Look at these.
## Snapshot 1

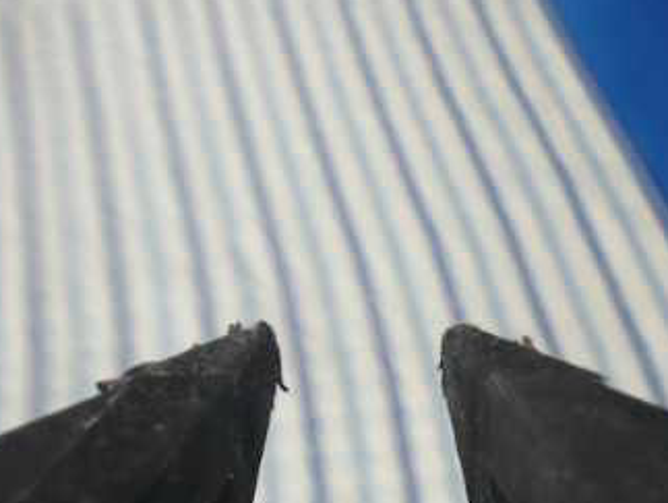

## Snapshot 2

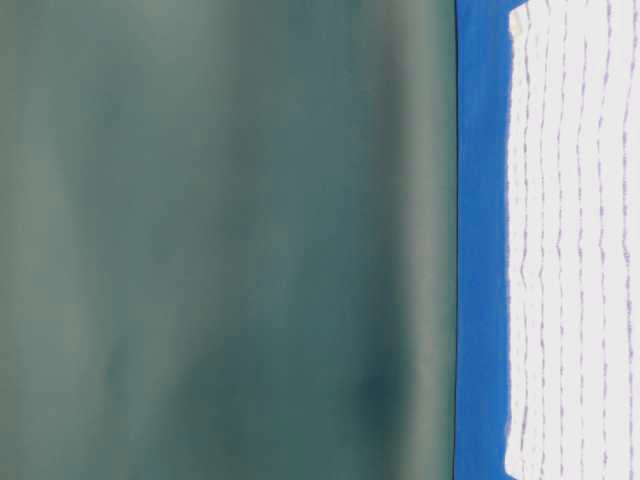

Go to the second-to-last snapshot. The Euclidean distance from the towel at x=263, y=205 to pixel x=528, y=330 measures 0.09 metres.
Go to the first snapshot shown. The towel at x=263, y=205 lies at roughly 0.43 metres from the camera.
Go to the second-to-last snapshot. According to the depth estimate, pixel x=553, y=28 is 0.49 metres from the camera.
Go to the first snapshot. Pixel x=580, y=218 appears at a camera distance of 0.43 metres.
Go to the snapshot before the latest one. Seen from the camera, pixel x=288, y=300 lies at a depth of 0.41 metres.
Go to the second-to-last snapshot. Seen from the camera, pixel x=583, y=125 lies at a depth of 0.45 metres.
